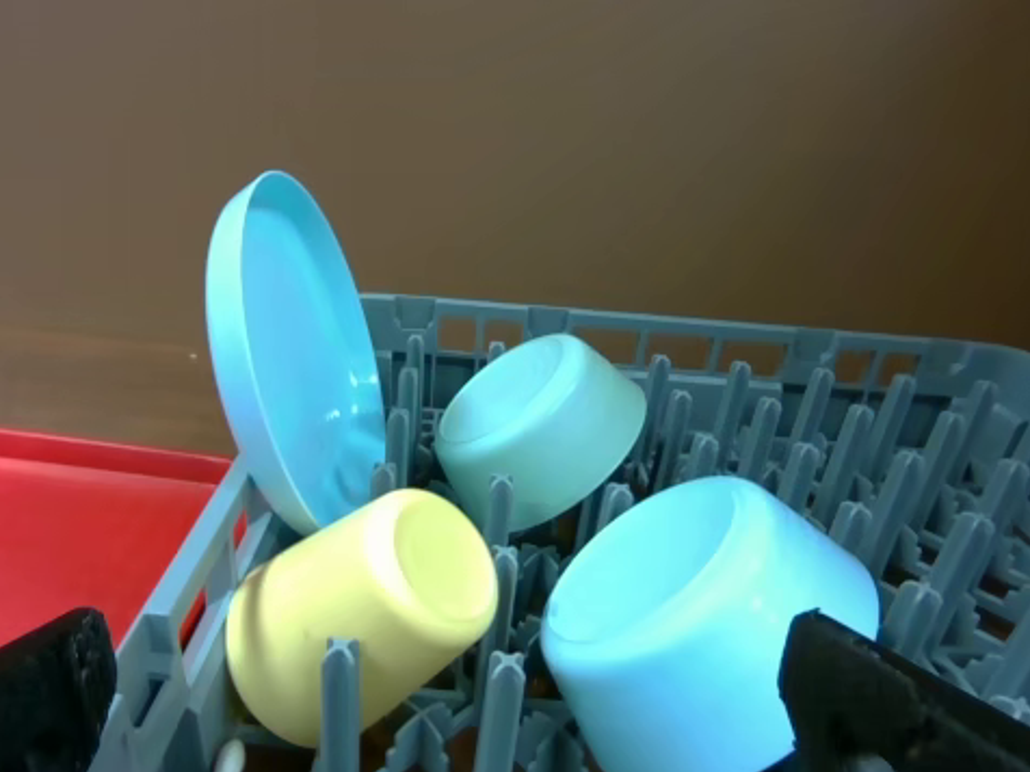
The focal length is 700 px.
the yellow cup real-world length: 10.0 centimeters
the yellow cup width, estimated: 6.2 centimeters
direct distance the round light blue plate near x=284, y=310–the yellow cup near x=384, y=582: 18.4 centimeters
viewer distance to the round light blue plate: 35.9 centimeters
